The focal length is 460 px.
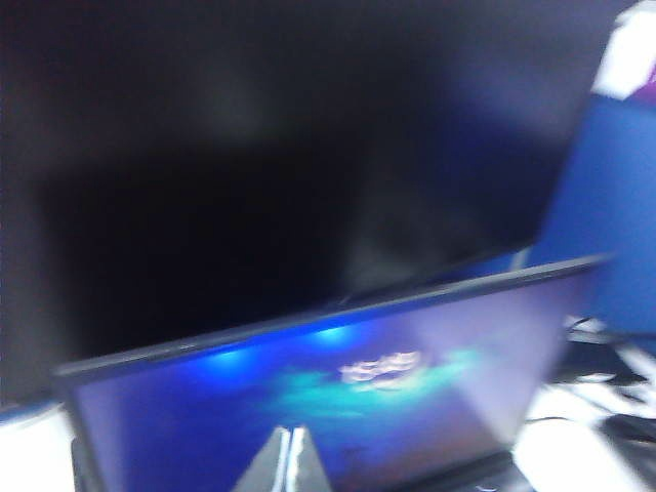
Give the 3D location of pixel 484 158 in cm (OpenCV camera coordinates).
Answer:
(14.4, -8.7, 45.4)

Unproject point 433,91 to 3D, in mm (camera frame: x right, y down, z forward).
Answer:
(77, -125, 375)

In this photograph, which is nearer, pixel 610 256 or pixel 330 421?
pixel 330 421

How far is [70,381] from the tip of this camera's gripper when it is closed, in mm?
176

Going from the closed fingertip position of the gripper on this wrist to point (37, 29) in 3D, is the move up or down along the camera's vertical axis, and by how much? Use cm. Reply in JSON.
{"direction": "up", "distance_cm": 14.6}

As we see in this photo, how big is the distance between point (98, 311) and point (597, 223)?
2.372 ft

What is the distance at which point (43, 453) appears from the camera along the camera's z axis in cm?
45.7

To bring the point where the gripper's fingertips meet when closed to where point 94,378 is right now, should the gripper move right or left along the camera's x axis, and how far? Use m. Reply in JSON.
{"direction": "left", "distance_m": 0.108}

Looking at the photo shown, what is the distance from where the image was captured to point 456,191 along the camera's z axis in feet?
1.514

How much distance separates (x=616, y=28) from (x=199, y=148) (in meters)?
0.414

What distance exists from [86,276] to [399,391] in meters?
0.233

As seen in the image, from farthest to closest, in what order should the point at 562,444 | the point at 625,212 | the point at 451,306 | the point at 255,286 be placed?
the point at 625,212
the point at 562,444
the point at 255,286
the point at 451,306

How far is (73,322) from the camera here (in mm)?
339

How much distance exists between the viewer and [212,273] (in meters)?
0.373

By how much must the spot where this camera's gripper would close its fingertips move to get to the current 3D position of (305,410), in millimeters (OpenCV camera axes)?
(-11, 68, 207)

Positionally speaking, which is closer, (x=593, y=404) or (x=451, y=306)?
(x=451, y=306)

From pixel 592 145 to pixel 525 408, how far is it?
0.486 metres

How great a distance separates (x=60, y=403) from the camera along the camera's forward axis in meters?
0.228

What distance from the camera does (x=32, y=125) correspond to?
256 millimetres

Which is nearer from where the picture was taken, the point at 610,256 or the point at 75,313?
the point at 75,313

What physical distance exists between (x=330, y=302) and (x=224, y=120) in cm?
22.0

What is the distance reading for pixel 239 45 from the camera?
0.281 meters

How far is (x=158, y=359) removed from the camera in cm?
23.6

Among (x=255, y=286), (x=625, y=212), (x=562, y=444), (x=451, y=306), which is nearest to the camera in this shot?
(x=451, y=306)

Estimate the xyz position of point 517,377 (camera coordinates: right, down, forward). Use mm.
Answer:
(149, 107, 385)

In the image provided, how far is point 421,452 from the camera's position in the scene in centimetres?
39.0

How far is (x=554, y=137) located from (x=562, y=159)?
43mm
